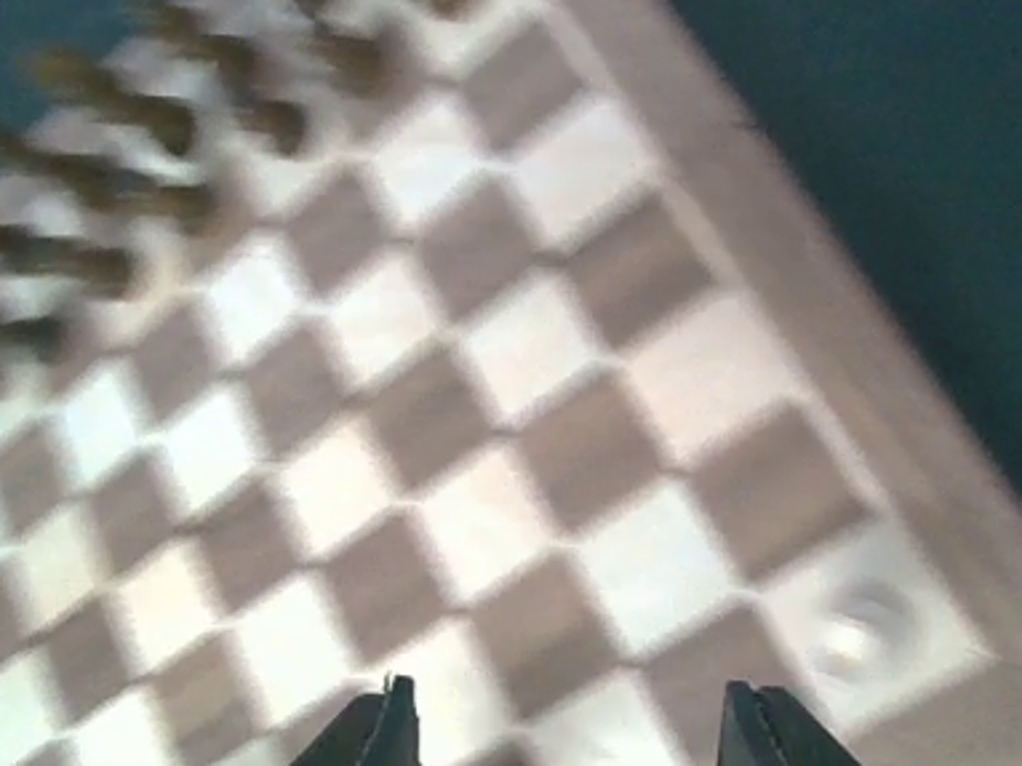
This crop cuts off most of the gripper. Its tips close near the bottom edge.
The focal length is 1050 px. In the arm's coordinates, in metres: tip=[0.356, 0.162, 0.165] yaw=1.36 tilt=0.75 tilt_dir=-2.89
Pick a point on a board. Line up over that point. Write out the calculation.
Board: pixel (516, 404)
Spot straight below the gripper: (811, 661)
Error right in the image ≈ -0.064 m
Error up in the image ≈ 0.057 m
Image right, in the arm's axes = (cos(yaw), sin(yaw)) = (cos(1.36), sin(1.36)) = (0.209, 0.978)
Image up, in the arm's axes = (-sin(yaw), cos(yaw)) = (-0.978, 0.209)
Move = error right × image right + error up × image up = -0.064 × (0.209, 0.978) + 0.057 × (-0.978, 0.209) = (-0.069, -0.051) m
New position = tip + move = (0.356, 0.162) + (-0.069, -0.051) = (0.287, 0.111) m
Length of the move = √((-0.069)² + (-0.051)²) = 0.086 m
Already lined up (within 0.02 m)? 0.086 ≥ 0.02, so no
